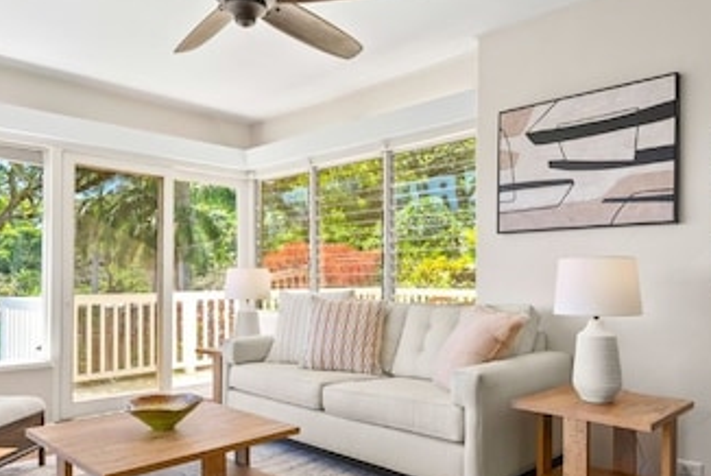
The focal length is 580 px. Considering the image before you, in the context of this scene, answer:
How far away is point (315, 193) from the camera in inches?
207

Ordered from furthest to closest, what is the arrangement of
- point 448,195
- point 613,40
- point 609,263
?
point 448,195
point 613,40
point 609,263

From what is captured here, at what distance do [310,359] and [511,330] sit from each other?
1.40m

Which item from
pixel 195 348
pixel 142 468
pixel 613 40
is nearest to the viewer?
pixel 142 468

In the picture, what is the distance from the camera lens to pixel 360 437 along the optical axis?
9.88ft

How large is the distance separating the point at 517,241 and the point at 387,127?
1.45 m

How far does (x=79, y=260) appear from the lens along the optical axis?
4672mm

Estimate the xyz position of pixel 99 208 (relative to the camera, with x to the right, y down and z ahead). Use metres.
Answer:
(-2.10, -0.22, 4.84)

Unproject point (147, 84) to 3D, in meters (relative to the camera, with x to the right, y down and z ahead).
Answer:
(-1.59, -1.16, 4.59)

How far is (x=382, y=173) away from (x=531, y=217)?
1.55 metres

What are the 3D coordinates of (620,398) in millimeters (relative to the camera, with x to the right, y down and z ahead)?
(1210, 738, 2607)

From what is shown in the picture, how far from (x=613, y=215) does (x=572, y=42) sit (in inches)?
39.9

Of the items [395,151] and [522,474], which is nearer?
[522,474]

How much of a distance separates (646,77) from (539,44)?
0.67 metres

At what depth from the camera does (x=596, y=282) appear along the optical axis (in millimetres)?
2526

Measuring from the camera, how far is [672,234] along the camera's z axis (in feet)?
9.56

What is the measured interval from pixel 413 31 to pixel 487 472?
259cm

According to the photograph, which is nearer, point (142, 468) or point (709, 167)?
point (142, 468)

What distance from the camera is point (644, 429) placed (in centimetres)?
220

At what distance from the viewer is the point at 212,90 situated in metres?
4.80

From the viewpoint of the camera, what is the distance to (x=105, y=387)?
479 cm

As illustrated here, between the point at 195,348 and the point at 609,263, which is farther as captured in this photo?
the point at 195,348

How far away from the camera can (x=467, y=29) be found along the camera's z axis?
12.0ft
